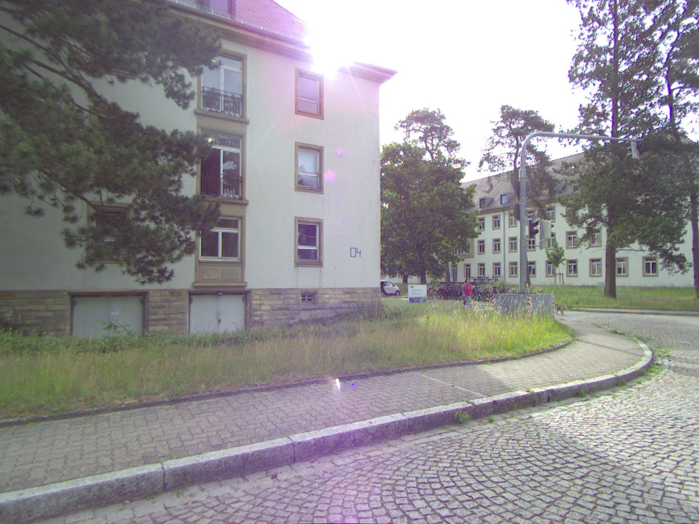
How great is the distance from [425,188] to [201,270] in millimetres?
22208

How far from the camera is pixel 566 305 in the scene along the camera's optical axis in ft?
76.5

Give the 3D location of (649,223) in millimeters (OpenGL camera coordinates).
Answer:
(15377, 1890, -22370)

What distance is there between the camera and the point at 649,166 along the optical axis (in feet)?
79.6

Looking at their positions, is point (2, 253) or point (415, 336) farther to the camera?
point (2, 253)

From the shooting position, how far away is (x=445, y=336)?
832 centimetres

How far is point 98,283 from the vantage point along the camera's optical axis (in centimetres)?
1603

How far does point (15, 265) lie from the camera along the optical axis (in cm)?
1471

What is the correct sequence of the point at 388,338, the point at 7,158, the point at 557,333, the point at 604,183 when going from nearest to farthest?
the point at 7,158 → the point at 388,338 → the point at 557,333 → the point at 604,183

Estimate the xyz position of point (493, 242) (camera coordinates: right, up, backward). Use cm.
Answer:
(2217, 298, -6699)

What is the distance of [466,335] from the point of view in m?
8.73

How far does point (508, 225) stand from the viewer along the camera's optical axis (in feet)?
209

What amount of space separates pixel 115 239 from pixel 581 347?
10.6 m

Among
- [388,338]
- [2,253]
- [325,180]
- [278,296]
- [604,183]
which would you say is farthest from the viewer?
[604,183]

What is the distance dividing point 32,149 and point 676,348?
13784 mm

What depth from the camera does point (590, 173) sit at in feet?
84.2

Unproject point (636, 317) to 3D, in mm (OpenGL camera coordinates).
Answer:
(11126, -2061, -16873)

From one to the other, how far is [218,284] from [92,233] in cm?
897

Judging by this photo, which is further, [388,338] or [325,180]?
[325,180]

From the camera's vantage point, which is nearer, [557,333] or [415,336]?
[415,336]

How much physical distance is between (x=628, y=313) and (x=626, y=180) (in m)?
11.8

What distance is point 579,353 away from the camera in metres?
8.43

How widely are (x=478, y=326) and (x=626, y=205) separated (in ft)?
72.5
